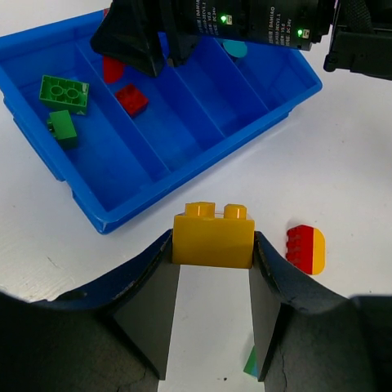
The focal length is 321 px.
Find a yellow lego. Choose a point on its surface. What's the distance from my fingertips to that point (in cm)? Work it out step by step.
Where the fingertips would meet: at (213, 236), depth ≈ 14.9 cm
Yellow lego: at (212, 237), depth ≈ 12.2 cm
Ahead = object depth − fingertip depth = 12.2 − 14.9 = -2.7 cm
Right of the fingertips ≈ 0.1 cm
Down from the fingertips ≈ -0.3 cm
Total distance = √(ahead² + right² + down²) = √((-2.7)² + 0.1² + (-0.3)²) = 2.7 cm
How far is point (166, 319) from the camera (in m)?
0.113
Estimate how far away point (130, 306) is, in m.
0.072
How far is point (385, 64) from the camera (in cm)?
22.1
